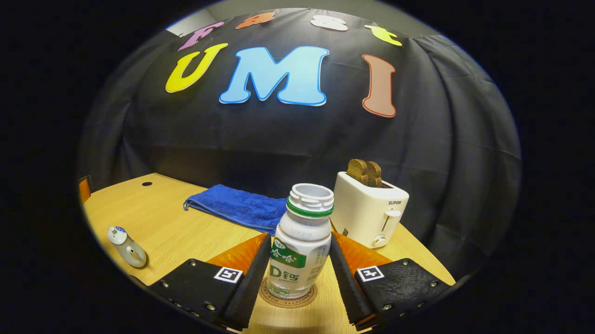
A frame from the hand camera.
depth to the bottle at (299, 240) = 8.1 centimeters.
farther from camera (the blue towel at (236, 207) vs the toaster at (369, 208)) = The blue towel.
